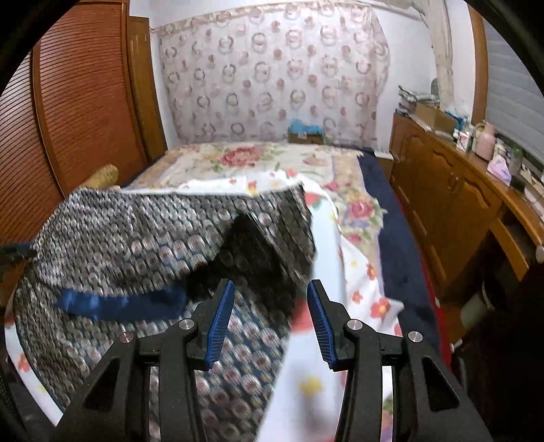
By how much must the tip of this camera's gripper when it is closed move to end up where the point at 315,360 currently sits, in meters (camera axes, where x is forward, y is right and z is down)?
(0.019, 0.033, 0.071)

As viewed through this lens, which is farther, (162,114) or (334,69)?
(162,114)

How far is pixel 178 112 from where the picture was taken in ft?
5.978

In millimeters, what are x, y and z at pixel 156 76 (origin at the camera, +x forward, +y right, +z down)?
(1469, -1198, -1578)

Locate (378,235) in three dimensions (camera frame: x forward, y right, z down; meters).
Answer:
(0.628, 0.341, 0.014)

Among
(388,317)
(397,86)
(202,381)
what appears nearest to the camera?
(202,381)

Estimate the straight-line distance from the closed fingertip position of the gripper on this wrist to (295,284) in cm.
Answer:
8.1

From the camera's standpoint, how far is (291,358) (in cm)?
15.3

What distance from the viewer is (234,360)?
153mm

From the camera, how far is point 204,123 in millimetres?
1887

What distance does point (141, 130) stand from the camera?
1.100 meters

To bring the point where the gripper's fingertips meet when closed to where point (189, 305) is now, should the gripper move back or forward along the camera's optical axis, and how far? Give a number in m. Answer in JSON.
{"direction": "forward", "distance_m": 0.070}

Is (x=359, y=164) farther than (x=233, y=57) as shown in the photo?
No

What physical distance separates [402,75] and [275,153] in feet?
4.866

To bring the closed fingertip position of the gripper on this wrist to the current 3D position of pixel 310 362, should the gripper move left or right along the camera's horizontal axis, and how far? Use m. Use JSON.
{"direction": "right", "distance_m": 0.030}

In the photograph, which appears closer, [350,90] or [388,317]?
[388,317]

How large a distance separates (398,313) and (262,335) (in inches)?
15.40

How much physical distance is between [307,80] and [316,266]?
1.870 m

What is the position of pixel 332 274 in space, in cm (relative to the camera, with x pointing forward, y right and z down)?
(21.8, 6.4, 4.7)

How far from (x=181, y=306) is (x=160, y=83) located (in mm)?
2359

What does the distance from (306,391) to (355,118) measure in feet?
6.590

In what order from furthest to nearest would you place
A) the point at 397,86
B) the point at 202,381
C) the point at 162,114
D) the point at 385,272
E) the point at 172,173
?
the point at 162,114 > the point at 397,86 > the point at 172,173 > the point at 385,272 > the point at 202,381

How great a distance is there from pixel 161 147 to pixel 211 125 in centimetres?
58.7

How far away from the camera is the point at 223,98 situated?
1695 mm

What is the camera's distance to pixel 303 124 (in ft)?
5.736

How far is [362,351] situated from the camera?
0.061 metres

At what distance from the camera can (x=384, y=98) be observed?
143.9cm
